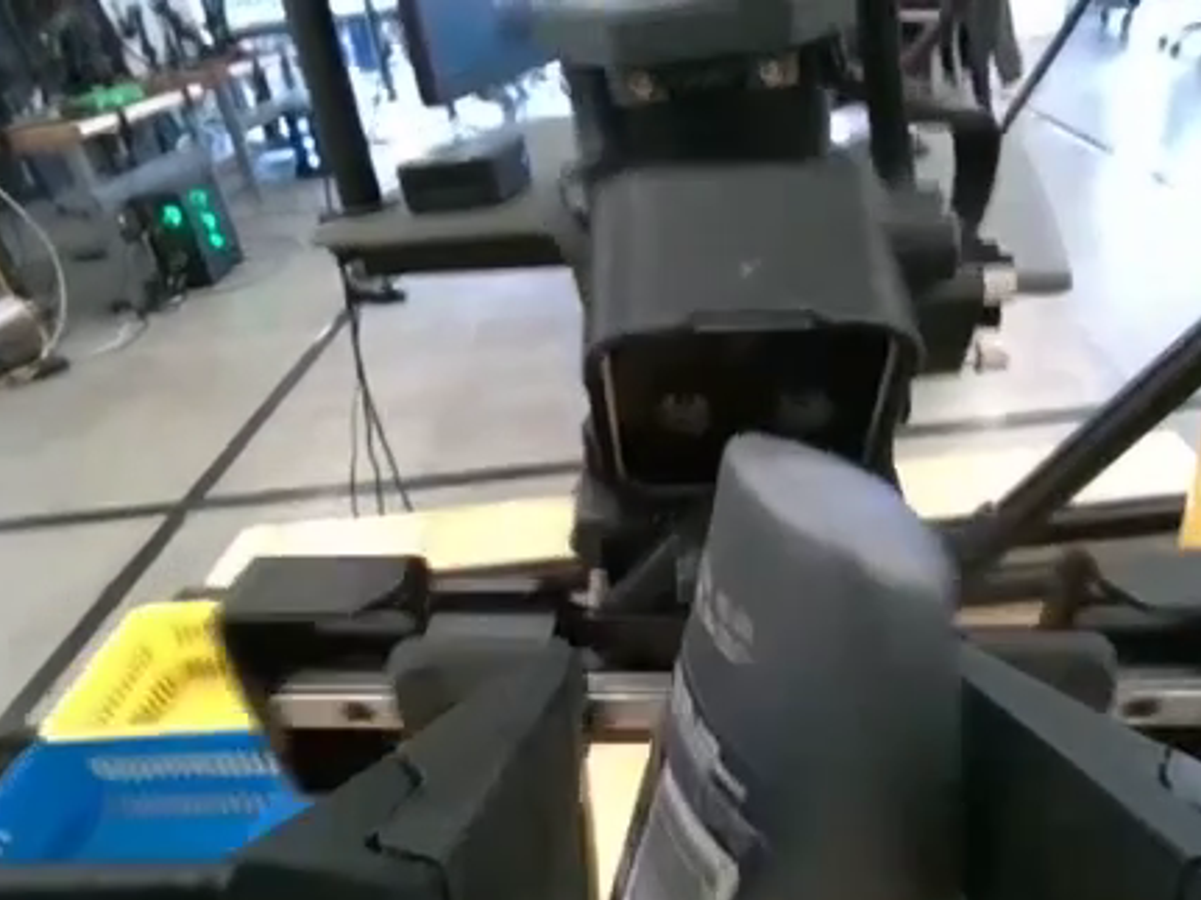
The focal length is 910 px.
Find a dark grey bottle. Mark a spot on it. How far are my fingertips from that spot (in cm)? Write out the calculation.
Where the fingertips would meet: at (740, 669), depth ≈ 11.0 cm
Dark grey bottle: at (789, 873), depth ≈ 8.4 cm
Ahead = object depth − fingertip depth = 8.4 − 11.0 = -2.6 cm
Right of the fingertips ≈ 0.2 cm
Down from the fingertips ≈ 1.5 cm
Straight-line distance = √(ahead² + right² + down²) = √((-2.6)² + 0.2² + 1.5²) = 3.0 cm
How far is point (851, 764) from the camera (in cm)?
8.0
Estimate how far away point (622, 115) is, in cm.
17.6
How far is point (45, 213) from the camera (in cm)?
415.1
